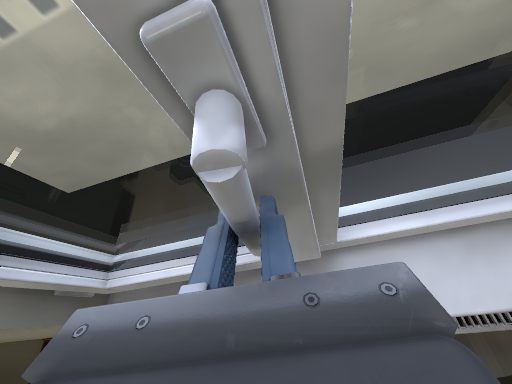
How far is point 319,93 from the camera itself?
0.415ft

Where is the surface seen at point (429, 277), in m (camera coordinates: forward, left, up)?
(0.383, -0.324, -0.160)

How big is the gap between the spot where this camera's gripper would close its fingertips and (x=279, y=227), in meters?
0.05

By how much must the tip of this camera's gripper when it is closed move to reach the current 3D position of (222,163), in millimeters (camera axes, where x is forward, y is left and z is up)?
(-82, 7, 23)

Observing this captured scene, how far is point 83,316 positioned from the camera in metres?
0.07

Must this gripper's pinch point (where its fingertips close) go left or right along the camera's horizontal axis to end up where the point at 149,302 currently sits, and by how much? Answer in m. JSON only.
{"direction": "left", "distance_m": 0.030}

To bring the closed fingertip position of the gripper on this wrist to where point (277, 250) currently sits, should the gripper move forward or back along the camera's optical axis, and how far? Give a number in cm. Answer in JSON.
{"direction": "back", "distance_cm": 6.0}

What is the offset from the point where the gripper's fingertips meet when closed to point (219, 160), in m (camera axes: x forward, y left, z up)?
(-0.084, 0.008, 0.024)

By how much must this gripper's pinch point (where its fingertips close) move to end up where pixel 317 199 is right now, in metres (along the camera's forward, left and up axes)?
(0.092, -0.079, 0.004)

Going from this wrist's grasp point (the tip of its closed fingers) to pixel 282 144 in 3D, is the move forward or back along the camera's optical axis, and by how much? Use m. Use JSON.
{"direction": "back", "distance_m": 0.024}

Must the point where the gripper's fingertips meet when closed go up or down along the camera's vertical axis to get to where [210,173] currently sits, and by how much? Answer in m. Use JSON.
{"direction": "up", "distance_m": 0.020}

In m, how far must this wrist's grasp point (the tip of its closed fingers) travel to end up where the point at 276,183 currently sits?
0.03

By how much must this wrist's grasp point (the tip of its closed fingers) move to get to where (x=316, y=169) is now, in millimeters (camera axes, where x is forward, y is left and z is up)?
(40, -62, 35)

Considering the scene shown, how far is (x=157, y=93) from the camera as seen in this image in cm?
9.4

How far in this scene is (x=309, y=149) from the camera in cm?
16.9

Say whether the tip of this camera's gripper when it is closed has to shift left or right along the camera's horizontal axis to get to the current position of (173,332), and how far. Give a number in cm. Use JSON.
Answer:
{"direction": "left", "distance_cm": 1.8}

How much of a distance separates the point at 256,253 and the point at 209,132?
0.386ft

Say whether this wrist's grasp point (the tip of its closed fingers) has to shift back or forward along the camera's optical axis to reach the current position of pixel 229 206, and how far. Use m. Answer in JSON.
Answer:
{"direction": "back", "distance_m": 0.068}
